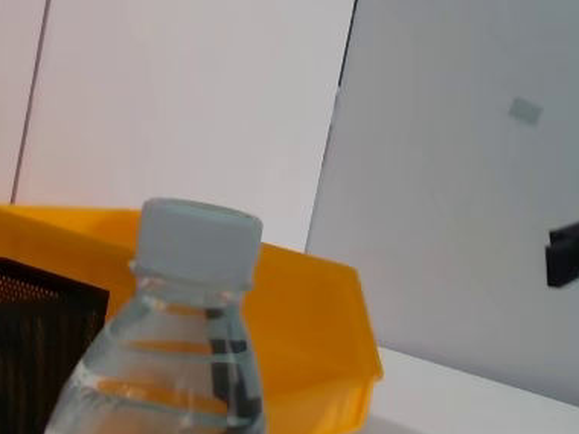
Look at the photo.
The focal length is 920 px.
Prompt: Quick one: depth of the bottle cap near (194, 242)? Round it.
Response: Roughly 23 cm from the viewpoint.

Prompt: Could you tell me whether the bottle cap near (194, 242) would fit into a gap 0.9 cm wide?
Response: Nope.

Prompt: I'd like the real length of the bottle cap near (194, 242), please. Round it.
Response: around 3 cm

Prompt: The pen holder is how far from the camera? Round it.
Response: Maybe 39 cm.

